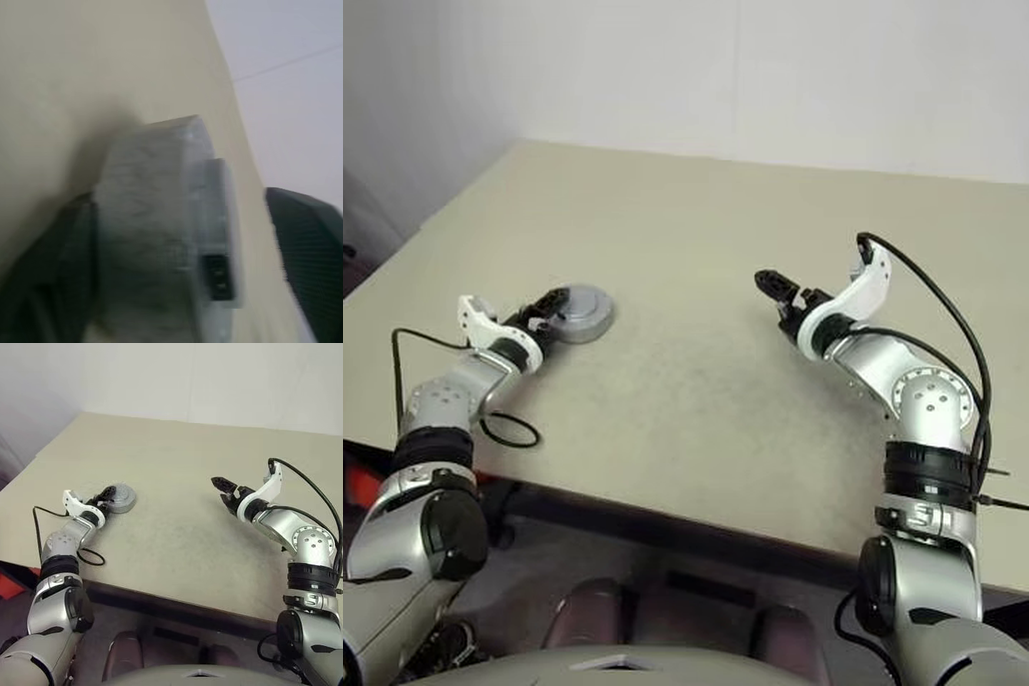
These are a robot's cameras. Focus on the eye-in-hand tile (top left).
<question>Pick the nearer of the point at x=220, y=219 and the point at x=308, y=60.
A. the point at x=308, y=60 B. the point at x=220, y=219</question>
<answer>B. the point at x=220, y=219</answer>
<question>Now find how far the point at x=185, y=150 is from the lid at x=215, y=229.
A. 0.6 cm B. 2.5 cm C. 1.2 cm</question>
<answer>B. 2.5 cm</answer>
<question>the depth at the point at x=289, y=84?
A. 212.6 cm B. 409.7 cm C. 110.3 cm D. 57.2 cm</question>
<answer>D. 57.2 cm</answer>
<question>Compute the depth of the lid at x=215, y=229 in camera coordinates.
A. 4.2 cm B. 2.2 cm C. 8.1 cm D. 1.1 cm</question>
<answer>C. 8.1 cm</answer>
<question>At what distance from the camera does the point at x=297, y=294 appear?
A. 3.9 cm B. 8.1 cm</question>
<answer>B. 8.1 cm</answer>
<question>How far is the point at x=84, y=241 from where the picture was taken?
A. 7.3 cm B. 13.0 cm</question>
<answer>A. 7.3 cm</answer>
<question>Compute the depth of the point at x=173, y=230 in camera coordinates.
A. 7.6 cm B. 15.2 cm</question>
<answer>A. 7.6 cm</answer>
